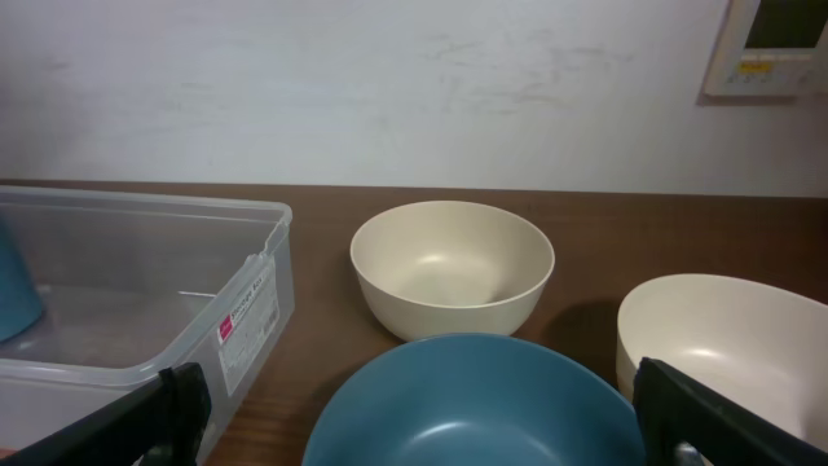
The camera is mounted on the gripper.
Q1. The blue bowl located at (492, 381) sits on which side of the fingers, left or right?
A1. I'd say right.

Q2. How far away is the container located at (130, 259) from the hand's fingertips?
A2. Close to 392 millimeters.

Q3. Determine the axial distance between the fingertips and the blue bowl located at (492, 381).
A3. 127 millimeters in the pointing direction.

